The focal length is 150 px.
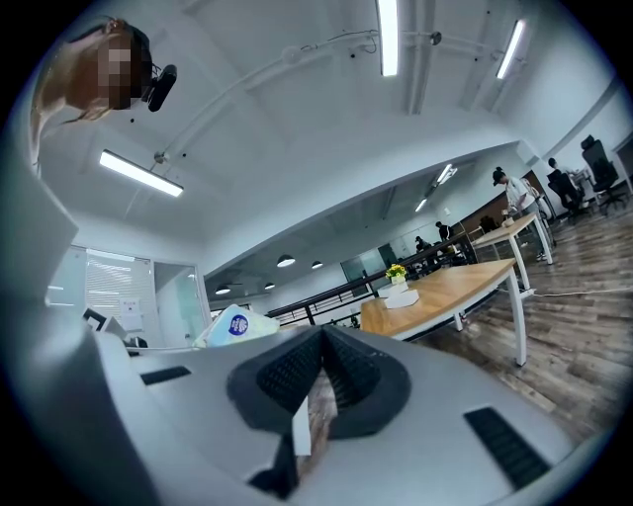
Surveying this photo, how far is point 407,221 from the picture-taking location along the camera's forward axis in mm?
6249

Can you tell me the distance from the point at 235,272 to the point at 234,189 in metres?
4.531

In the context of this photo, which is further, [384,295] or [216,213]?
[216,213]

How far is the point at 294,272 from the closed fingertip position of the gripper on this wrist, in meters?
7.286

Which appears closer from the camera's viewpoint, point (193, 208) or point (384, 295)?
point (384, 295)

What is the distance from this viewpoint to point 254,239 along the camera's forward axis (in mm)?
2510

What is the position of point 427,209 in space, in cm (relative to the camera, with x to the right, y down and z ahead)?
(506.2, -207.0, 610.2)

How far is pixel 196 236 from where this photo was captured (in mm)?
2851

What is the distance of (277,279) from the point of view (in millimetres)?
7213

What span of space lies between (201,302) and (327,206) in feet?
9.973

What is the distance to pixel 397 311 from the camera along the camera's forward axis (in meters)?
0.836

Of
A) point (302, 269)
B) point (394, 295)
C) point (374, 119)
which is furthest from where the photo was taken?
point (302, 269)

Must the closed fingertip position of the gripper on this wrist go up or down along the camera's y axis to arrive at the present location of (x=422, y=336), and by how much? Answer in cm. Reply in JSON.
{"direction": "down", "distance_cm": 102.5}

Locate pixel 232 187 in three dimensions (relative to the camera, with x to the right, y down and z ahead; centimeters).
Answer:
(-198.7, -146.3, 291.0)

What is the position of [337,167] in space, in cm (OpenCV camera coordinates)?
(27.7, -145.0, 233.9)

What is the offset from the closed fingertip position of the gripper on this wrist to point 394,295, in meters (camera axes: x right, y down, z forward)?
(0.664, 0.334, 1.141)

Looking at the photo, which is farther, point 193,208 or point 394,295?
point 193,208

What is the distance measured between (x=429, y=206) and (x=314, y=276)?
21.340 ft

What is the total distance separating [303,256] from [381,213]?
4.156m

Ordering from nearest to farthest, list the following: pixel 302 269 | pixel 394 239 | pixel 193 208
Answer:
1. pixel 193 208
2. pixel 394 239
3. pixel 302 269

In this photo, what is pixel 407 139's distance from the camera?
2.094 meters

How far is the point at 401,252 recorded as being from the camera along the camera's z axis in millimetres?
6215

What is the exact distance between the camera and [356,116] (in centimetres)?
225.0

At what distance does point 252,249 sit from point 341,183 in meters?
1.911

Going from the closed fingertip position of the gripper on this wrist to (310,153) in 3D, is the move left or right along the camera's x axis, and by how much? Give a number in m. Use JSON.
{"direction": "left", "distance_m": 0.209}

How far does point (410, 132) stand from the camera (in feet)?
6.883

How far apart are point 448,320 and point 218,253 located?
13.437 feet
